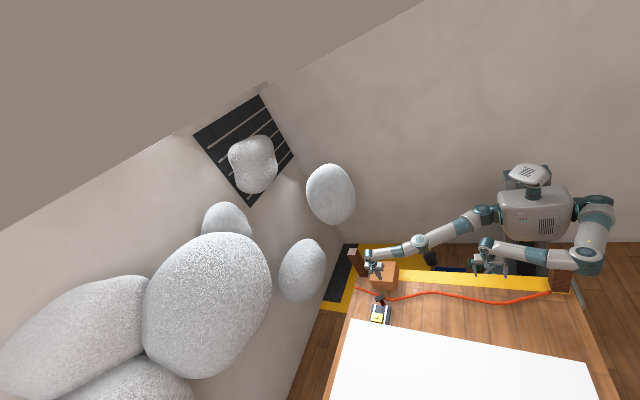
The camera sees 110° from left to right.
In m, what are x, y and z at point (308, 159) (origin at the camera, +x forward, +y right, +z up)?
(2.600, -0.131, 0.461)

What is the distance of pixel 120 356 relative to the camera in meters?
1.044

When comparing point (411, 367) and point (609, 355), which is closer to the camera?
point (411, 367)

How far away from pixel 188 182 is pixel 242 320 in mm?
1005

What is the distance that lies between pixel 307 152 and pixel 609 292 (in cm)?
277.0

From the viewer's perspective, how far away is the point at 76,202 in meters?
1.155

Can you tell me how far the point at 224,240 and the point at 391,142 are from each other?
163.3cm

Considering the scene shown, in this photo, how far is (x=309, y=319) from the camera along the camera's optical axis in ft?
8.410

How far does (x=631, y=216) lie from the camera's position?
179.4 centimetres

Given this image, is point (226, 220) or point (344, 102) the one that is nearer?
point (226, 220)

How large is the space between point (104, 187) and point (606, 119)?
3083 millimetres

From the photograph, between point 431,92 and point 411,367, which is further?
point 431,92

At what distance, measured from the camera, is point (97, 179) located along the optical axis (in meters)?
1.230

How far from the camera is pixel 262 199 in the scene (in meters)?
2.187

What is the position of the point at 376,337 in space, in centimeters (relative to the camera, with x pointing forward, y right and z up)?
(127.4, 31.5, -76.8)

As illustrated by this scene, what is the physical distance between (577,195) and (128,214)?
3226 millimetres

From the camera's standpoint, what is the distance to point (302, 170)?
2.744 m

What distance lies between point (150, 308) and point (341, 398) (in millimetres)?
1039

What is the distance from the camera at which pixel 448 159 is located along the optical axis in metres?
2.022

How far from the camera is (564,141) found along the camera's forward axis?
5.369 feet

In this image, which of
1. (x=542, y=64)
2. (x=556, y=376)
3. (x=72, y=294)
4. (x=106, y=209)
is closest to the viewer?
(x=556, y=376)

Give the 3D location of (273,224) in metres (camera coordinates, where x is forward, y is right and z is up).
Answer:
(2.269, -0.462, -0.244)

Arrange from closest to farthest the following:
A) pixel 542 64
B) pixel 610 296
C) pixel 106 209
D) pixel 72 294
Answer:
1. pixel 72 294
2. pixel 106 209
3. pixel 542 64
4. pixel 610 296
